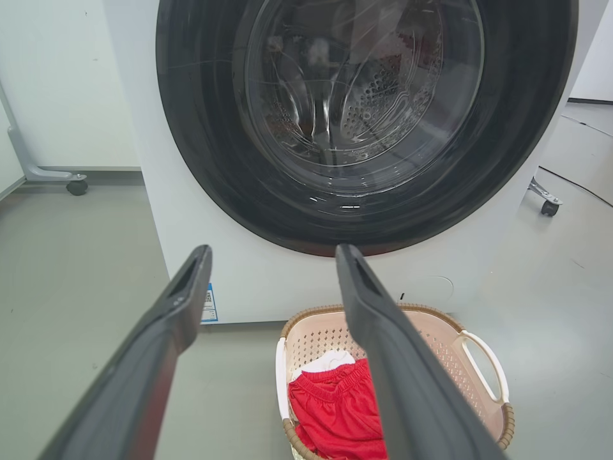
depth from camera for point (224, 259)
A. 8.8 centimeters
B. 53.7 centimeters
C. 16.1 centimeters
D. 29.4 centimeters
B. 53.7 centimeters

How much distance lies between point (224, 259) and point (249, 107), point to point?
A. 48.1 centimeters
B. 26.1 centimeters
B. 26.1 centimeters

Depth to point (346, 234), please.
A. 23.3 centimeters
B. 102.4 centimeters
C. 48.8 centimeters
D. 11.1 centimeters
C. 48.8 centimeters

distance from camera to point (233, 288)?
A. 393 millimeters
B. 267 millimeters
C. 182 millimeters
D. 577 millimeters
D. 577 millimeters

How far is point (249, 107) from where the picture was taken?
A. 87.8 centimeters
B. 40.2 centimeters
B. 40.2 centimeters

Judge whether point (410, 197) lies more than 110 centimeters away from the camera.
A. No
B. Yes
A. No

